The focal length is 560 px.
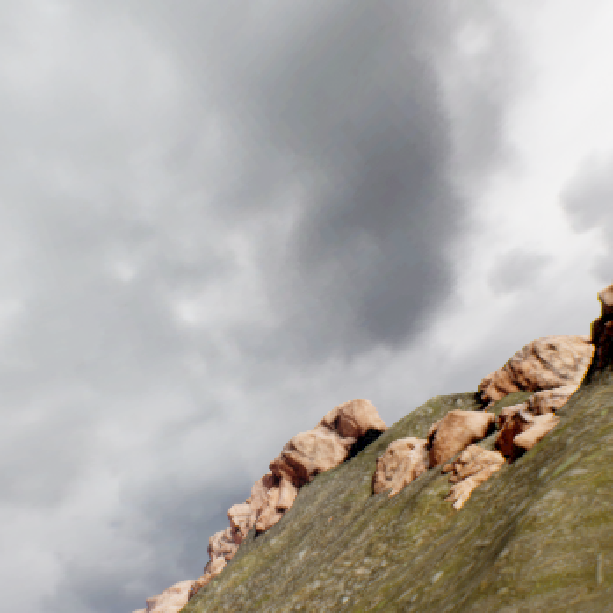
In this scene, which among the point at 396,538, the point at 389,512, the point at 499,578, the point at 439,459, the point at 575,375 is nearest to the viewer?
the point at 499,578

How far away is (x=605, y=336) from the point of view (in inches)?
1547

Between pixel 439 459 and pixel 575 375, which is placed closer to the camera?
pixel 439 459

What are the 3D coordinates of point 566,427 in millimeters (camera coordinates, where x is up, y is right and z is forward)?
(-6811, 13903, 31456)

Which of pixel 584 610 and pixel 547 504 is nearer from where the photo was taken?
pixel 584 610

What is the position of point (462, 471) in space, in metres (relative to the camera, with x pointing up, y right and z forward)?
(-16.79, 15.24, 56.32)

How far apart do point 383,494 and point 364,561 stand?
25550mm

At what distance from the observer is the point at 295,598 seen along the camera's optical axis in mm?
53506

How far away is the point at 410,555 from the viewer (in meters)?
45.2

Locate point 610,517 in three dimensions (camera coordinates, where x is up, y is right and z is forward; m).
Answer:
(-6.33, 8.84, 16.97)

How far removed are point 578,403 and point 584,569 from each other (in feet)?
74.1

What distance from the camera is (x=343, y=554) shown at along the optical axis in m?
58.9

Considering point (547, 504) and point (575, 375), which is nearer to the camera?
point (547, 504)

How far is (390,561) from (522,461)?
19.6 metres

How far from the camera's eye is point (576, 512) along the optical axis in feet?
60.7

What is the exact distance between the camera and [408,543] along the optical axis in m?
49.0

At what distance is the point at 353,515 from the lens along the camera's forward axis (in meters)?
76.2

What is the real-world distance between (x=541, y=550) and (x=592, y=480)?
4478 millimetres

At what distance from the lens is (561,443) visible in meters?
29.6

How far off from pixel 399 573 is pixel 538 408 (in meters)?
25.2

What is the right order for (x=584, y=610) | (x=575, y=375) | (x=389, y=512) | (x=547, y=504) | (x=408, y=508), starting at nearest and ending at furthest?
(x=584, y=610) → (x=547, y=504) → (x=408, y=508) → (x=389, y=512) → (x=575, y=375)

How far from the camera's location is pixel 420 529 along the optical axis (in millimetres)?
50161

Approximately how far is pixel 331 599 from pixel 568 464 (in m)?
30.1
